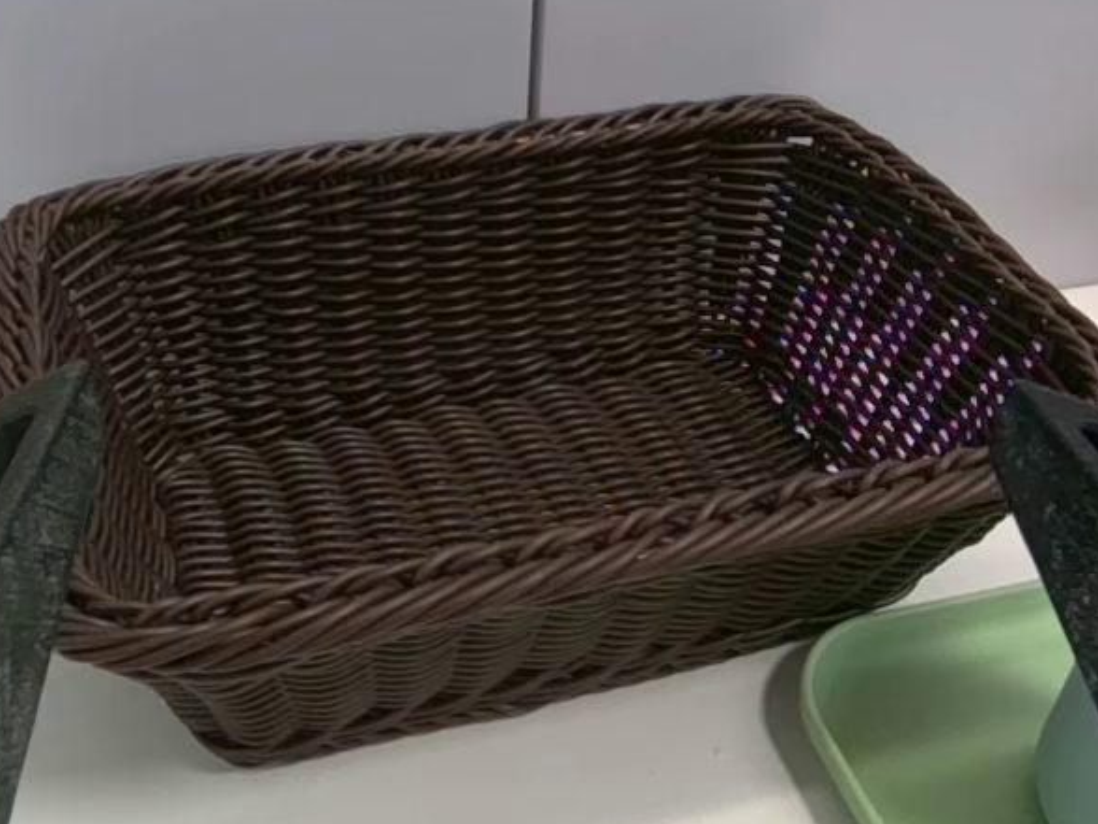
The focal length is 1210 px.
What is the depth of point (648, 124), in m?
0.419
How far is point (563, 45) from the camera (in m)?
0.403
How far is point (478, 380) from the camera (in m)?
0.450
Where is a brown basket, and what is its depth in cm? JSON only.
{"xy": [564, 376], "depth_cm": 46.1}
